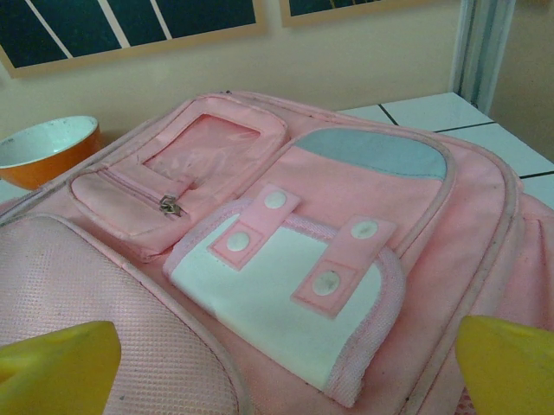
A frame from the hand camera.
<question>How far from the camera would you say the spot at (70, 165) is?</question>
<answer>35.3 centimeters</answer>
<question>Guess how far the spot at (112, 310) is from the lens.</question>
<answer>16.3 centimeters</answer>
<question>Of the spot at (41, 40) and the spot at (265, 303), which sits deeper in the scene?</question>
<answer>the spot at (41, 40)</answer>
<question>Estimate the camera's range to the spot at (327, 154).</question>
<answer>23.2 centimeters</answer>
